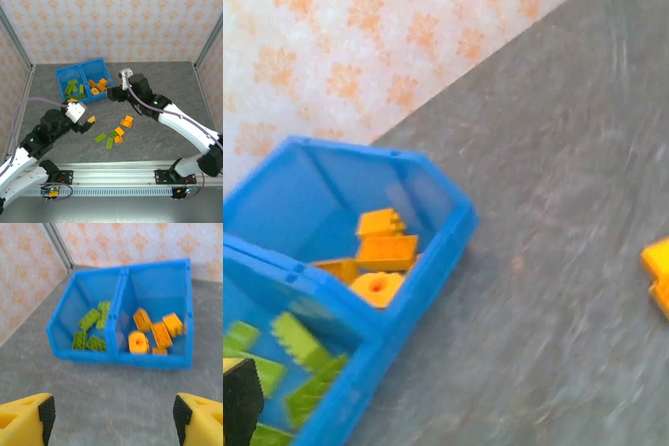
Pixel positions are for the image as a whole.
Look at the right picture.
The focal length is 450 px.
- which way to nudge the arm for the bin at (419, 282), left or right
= left
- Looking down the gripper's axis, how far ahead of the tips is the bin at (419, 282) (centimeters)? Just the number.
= 25.9
